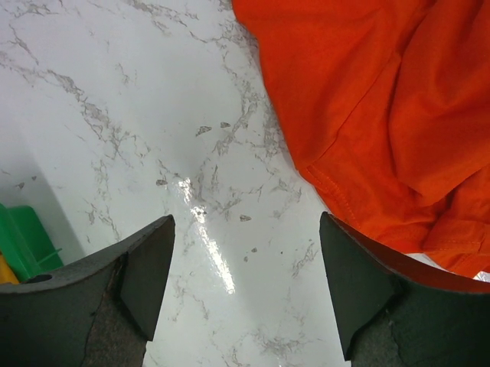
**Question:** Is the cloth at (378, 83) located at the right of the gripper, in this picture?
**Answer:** yes

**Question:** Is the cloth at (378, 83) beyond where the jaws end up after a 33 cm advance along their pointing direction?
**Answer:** no

